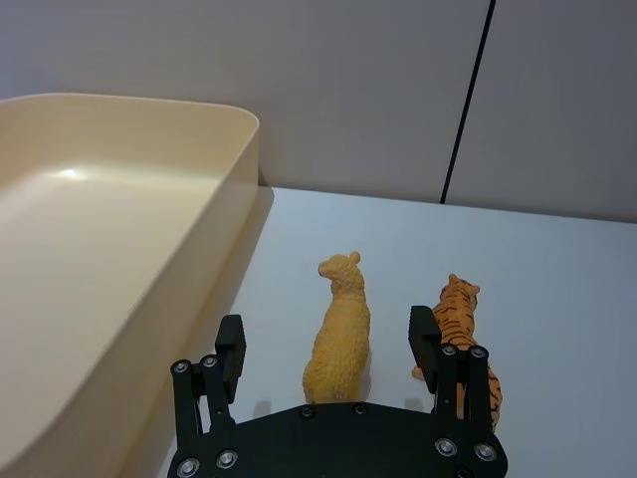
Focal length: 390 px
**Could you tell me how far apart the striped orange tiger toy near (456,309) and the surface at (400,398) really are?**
around 6.5 cm

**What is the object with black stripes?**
A toy tiger.

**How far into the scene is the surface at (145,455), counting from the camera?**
around 20.3 cm

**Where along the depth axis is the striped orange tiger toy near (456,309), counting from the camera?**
around 21.5 cm

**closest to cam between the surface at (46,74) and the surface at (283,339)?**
the surface at (283,339)

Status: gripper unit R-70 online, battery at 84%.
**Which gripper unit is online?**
Gripper unit R-70 is online.

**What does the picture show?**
A black gripper faces two toy animals, one plain yellowish and one an orange tiger, on a white surface beside a cream-coloured bin.

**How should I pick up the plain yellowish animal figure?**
Grip it gently around the middle of its body, keeping clear of its small ears.

